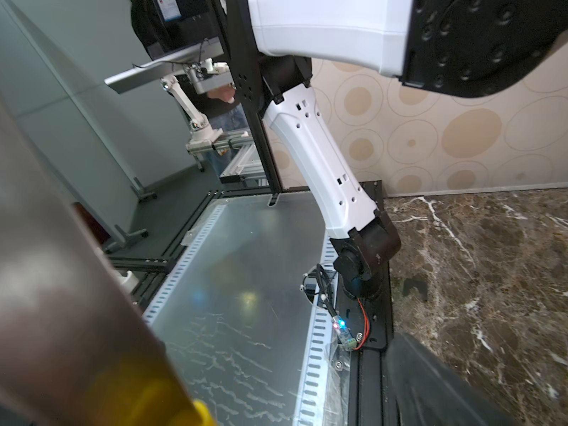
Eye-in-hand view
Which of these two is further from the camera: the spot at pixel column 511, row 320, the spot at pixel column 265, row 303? The spot at pixel column 265, row 303
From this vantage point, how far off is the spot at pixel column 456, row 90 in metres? 0.138m
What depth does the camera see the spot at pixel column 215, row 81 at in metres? 0.712m
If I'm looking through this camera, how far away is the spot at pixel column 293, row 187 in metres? 0.722m
